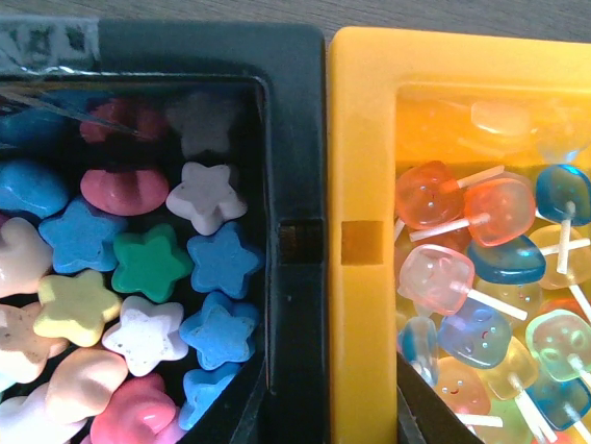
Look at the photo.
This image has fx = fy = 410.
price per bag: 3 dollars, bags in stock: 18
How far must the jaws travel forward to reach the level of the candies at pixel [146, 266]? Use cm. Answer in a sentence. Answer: Moving straight along its axis, the tool tip reaches the level of the candies at pixel [146, 266] after 3.1 cm.
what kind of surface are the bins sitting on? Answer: a dark, wood-look surface
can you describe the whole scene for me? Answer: two bins sit side by side, a black one on the left and a yellow one on the right. the black bin holds colorful star-shaped and rounded pieces, while the yellow one holds translucent lollipop-like pieces with pale sticks. dark gripper tips show at the bottom edge.
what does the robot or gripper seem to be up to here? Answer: it seems to be picking up or sorting small colorful pieces from two bins.
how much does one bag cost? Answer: 3 dollars
